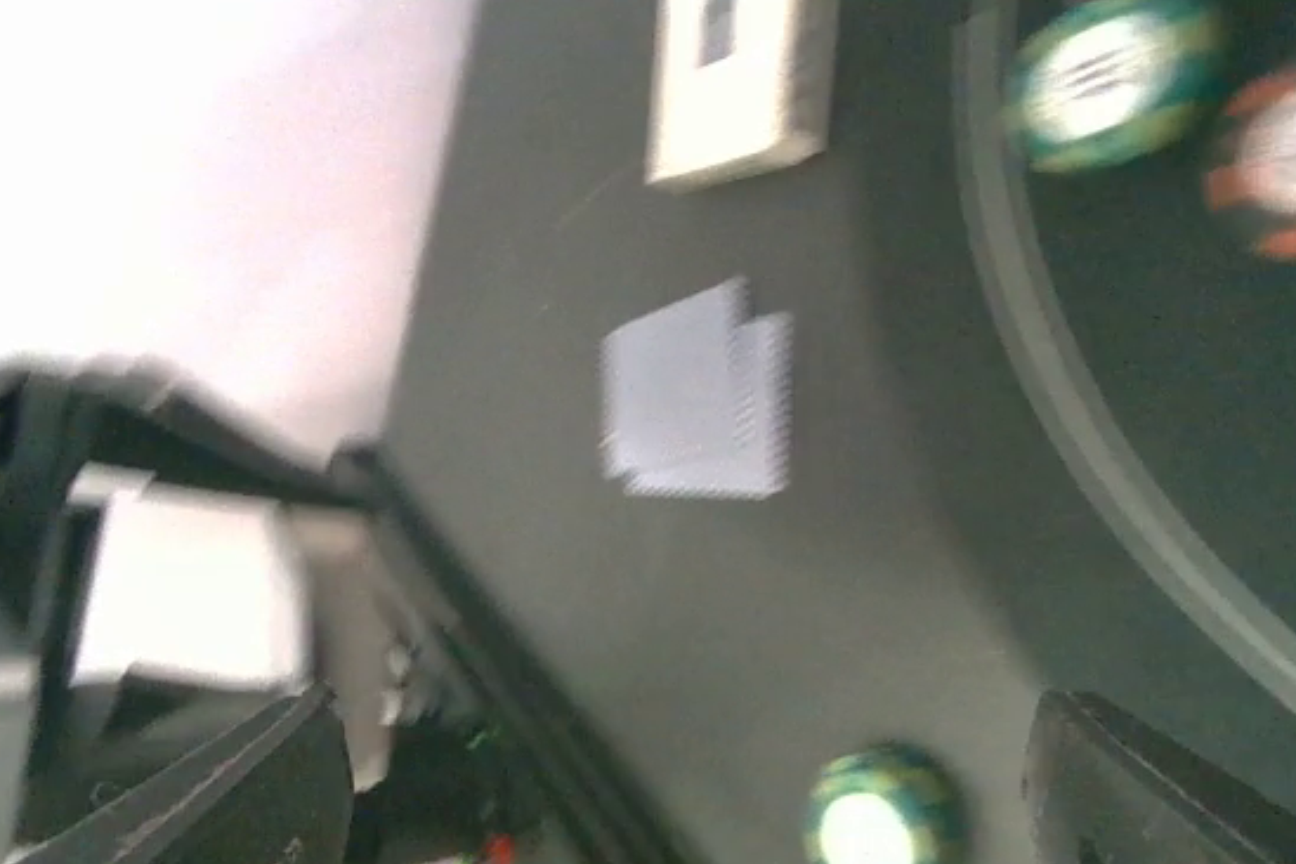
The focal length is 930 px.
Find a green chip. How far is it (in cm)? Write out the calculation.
Pixel: (884, 813)
Opposite edges: (811, 857), (958, 813)
Apparent span = √((958 − 811)² + (857 − 813)²) = 153 px
Real span ≈ 4.5 cm
Distance from the camera = focal length × real span ÷ apparent span = 930 × 4.5 ÷ 153 = 27.4 cm
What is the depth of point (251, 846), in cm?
7.5
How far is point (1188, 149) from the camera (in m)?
0.211
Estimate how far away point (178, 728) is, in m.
0.217
